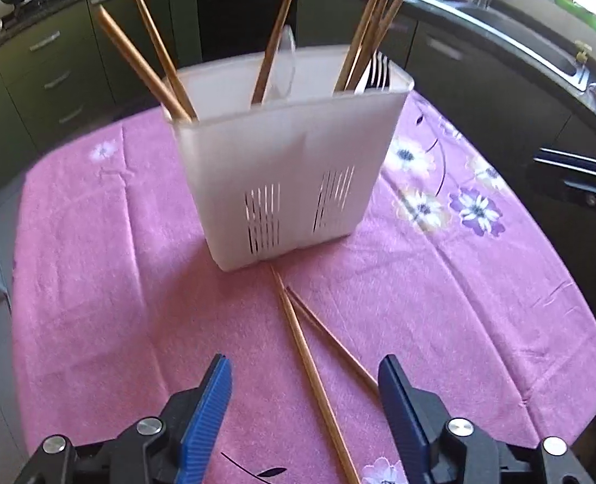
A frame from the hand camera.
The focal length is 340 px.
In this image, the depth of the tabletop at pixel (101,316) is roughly 25 cm.
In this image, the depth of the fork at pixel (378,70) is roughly 20 cm.
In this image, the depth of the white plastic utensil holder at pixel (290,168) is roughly 20 cm.
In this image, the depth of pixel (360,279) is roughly 28 cm.
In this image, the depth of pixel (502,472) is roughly 6 cm.
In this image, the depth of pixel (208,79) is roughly 19 cm.
